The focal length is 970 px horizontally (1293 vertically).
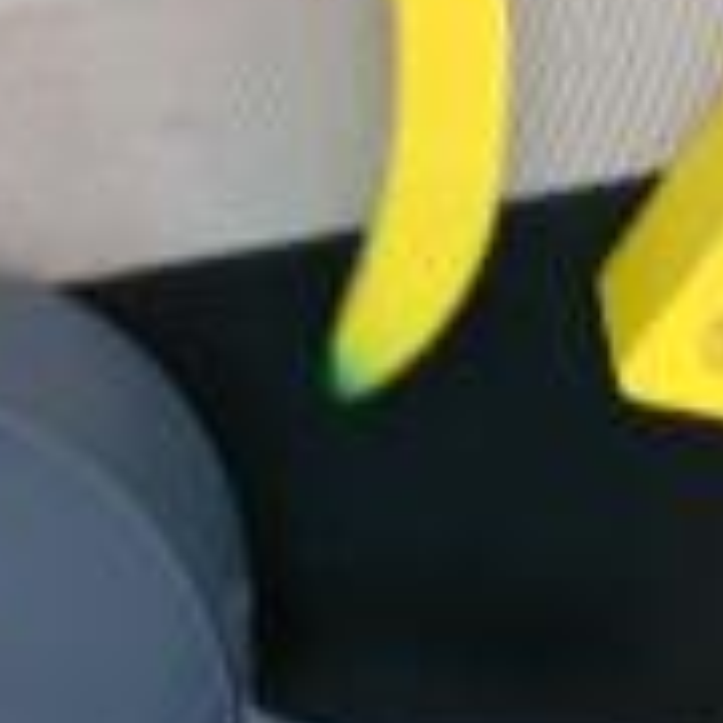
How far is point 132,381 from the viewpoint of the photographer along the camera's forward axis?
0.717 ft

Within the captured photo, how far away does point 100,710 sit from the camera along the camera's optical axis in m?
0.267

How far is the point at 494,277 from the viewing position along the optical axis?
219 mm

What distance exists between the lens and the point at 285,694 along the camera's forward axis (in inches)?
10.30

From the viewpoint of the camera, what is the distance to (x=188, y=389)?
23.5 centimetres

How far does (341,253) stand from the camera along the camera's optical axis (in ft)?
0.721

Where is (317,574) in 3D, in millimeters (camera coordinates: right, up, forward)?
(-11, -41, 249)

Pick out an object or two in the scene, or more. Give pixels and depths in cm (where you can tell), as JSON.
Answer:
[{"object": "yellow banana", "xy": [429, 116]}, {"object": "grey long-handled frying pan", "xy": [44, 654], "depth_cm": 26.3}]

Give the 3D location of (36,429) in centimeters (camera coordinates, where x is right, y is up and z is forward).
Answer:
(-6.5, -1.0, 20.0)

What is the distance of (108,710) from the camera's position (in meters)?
0.267

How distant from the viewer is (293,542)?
0.247 meters
